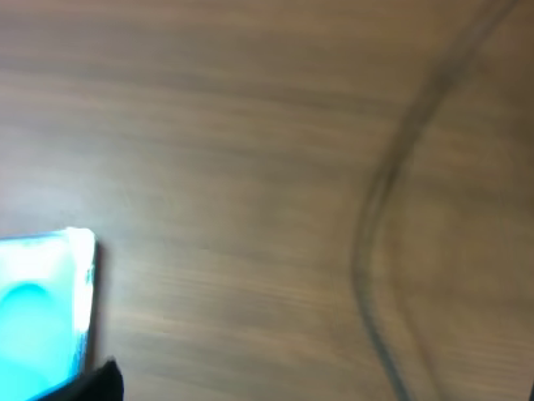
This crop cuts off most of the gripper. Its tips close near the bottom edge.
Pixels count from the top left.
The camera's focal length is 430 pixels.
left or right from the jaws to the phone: Left.
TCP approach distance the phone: 10.8 cm.
